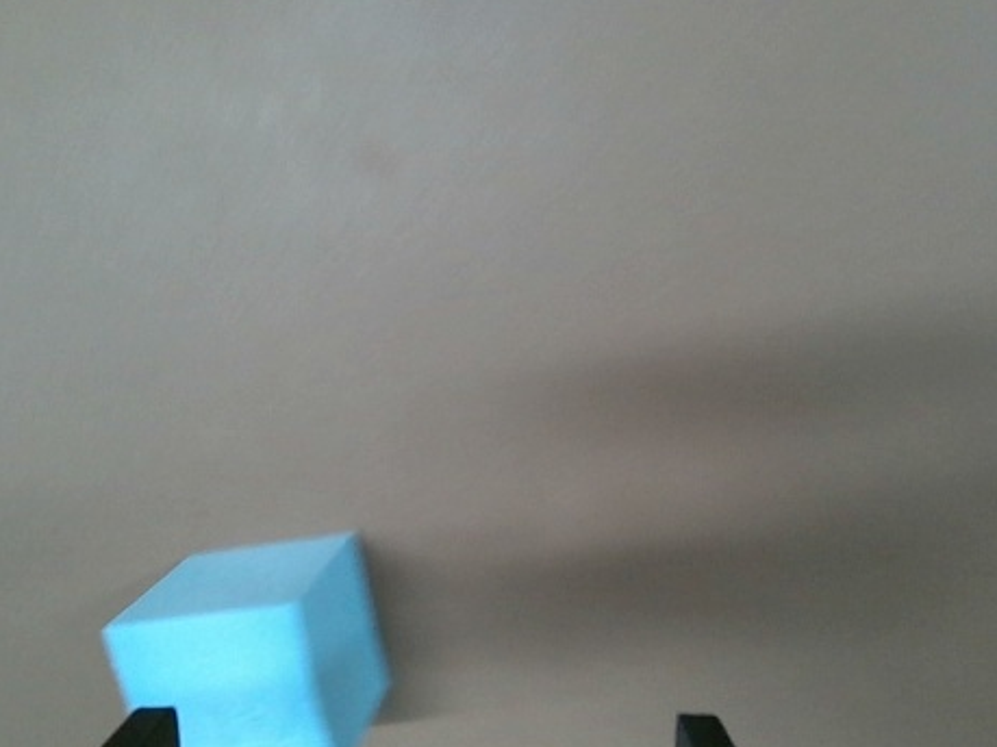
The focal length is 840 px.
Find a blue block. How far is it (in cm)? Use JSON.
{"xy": [250, 665], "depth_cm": 24.5}
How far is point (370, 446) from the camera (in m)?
0.295
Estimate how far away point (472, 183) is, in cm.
27.1
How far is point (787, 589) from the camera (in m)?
0.289
